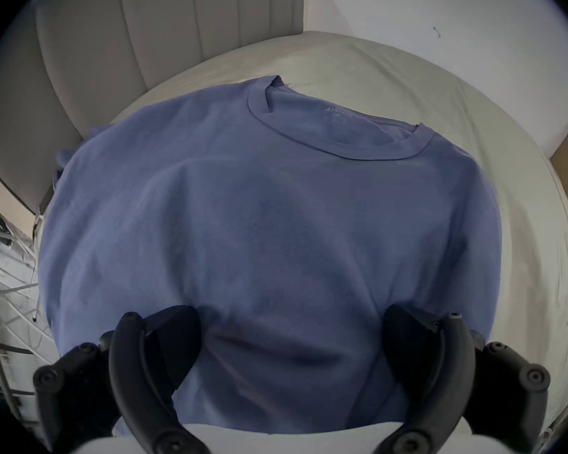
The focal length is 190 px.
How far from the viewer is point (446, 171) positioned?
15.4cm

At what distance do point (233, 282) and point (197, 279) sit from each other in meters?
0.030

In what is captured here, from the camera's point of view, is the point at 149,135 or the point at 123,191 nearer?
the point at 123,191

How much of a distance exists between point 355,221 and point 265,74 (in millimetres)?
200

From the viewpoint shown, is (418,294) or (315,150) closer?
(418,294)

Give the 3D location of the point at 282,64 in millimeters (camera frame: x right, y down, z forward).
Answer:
(-4, -221, 200)

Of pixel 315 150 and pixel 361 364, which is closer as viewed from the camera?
pixel 361 364

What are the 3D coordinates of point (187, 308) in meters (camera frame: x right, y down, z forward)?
(-0.065, 0.055, 0.113)

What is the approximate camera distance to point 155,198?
0.152 metres

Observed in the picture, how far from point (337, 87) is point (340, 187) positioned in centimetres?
11.6

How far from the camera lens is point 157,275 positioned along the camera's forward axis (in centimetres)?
13.2

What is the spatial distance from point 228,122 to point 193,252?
141mm

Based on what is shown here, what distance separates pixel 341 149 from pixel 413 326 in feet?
0.510

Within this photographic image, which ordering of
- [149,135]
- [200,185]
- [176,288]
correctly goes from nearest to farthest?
[176,288], [200,185], [149,135]

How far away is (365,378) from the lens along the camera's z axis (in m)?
0.105

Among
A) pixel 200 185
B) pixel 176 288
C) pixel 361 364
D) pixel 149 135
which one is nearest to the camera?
pixel 361 364

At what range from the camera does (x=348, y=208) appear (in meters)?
0.146

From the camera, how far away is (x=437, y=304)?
0.388 feet

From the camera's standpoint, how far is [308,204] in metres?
0.145

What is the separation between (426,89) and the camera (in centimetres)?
18.4

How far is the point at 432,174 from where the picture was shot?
0.155 m

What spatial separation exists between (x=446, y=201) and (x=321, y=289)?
15.0 centimetres

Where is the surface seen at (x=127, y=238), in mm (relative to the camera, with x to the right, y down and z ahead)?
(-150, 12, 145)
